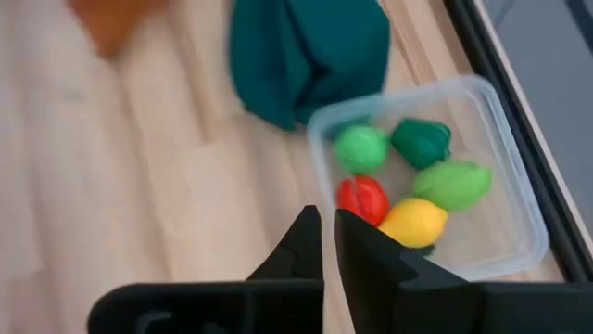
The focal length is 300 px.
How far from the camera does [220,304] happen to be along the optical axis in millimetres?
36

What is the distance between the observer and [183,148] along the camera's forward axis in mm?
338

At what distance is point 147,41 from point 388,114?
29.8cm

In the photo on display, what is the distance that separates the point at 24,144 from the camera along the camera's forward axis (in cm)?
35.1

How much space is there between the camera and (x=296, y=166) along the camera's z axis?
32.9cm

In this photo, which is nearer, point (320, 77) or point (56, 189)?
point (320, 77)

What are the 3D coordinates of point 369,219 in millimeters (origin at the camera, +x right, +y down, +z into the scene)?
(68, 45, 270)

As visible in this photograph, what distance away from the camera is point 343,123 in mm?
284

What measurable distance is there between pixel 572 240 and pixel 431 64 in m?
0.227

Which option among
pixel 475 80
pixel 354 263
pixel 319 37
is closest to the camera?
pixel 354 263

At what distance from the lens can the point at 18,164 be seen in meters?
0.347

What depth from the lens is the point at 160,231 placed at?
1.072 feet

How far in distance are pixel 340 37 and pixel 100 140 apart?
29.2 centimetres

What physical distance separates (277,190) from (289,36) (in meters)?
0.158

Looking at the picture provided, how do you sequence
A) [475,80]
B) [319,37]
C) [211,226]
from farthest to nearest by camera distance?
[211,226]
[319,37]
[475,80]

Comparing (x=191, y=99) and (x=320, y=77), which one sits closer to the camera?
(x=320, y=77)

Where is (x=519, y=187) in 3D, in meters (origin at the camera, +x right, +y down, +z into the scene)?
(0.200, 0.016, 0.263)

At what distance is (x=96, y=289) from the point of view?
322mm

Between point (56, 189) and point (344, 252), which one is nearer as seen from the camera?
point (344, 252)

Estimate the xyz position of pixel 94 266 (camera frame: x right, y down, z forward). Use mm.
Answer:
(-217, 106, 326)

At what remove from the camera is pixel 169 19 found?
0.362 meters

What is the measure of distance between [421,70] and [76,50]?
1.353ft

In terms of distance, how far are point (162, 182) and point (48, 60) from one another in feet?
0.705
